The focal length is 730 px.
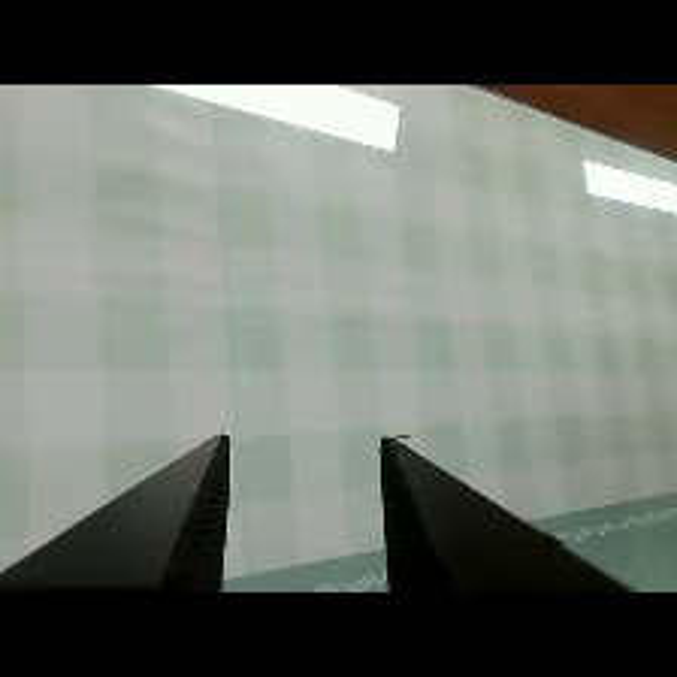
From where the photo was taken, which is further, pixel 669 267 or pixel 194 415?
pixel 669 267

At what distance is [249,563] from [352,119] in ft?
1.055

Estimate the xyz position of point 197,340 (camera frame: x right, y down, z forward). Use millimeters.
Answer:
(-68, -6, 419)

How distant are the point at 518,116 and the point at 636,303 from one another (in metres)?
0.227

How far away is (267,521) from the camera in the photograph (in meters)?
0.423

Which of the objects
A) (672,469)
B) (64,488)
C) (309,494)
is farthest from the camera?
(672,469)

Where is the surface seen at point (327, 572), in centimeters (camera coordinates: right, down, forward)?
(0.8, 13.5, 44.1)

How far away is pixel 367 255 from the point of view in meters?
0.516

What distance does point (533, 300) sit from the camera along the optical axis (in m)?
0.627

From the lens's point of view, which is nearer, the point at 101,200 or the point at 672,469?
the point at 101,200

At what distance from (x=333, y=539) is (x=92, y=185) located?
252 mm

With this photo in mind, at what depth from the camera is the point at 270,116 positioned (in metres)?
0.487

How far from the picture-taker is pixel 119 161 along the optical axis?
0.411m

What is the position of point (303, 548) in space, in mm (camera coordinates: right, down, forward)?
(-7, 119, 435)

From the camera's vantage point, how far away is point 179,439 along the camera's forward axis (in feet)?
1.312

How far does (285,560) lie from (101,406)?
0.464 feet

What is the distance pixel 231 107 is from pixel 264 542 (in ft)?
0.897

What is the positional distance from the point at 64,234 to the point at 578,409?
45.7 cm

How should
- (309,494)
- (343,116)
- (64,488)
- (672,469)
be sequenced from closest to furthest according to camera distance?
(64,488)
(309,494)
(343,116)
(672,469)

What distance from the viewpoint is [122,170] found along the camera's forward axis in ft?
1.350

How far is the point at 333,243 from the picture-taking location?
499mm

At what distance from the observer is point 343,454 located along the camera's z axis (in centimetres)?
46.7
